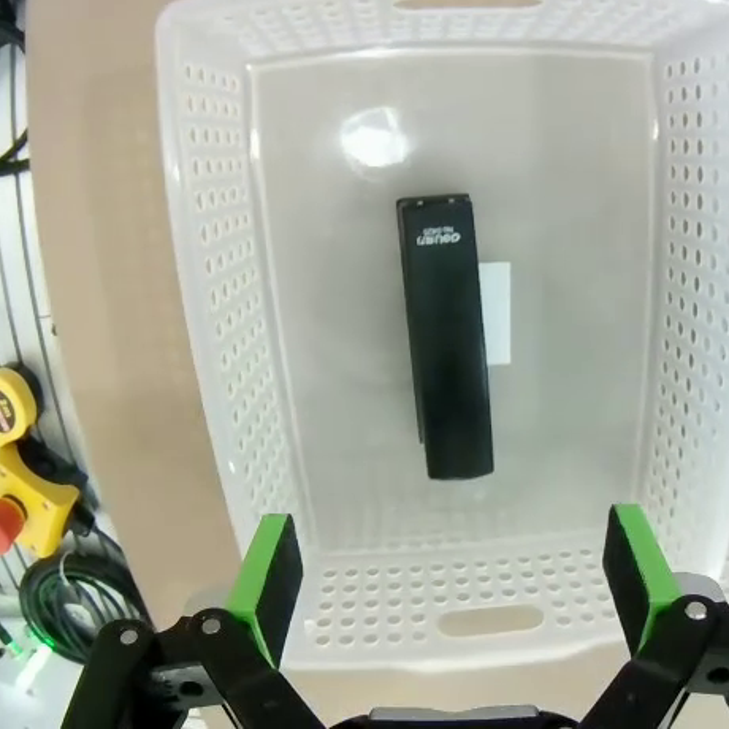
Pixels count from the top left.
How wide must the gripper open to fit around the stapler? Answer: 29 millimetres.
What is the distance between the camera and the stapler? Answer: 224 millimetres.
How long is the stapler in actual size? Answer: 115 millimetres.
